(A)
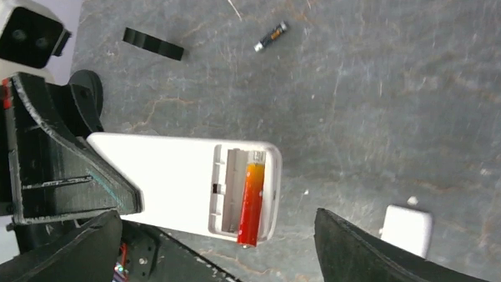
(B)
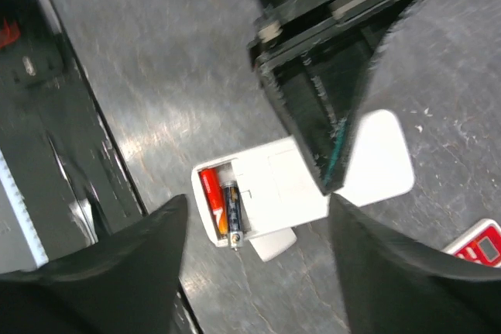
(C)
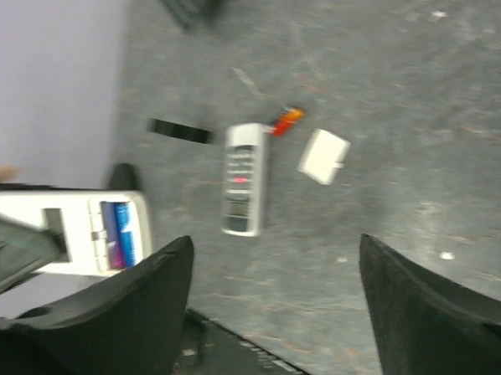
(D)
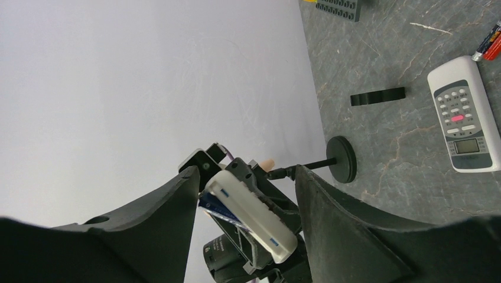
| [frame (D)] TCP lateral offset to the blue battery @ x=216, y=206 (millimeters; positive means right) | -15 |
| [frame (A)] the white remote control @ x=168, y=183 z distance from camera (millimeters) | 209 |
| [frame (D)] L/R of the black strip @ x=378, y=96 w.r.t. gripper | right |
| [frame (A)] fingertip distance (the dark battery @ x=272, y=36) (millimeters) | 299 |
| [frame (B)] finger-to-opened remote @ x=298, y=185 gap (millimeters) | 60 |
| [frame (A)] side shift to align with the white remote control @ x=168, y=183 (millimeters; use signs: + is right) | -28 |
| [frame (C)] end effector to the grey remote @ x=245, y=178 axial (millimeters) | 207 |
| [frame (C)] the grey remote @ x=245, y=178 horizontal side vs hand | left |
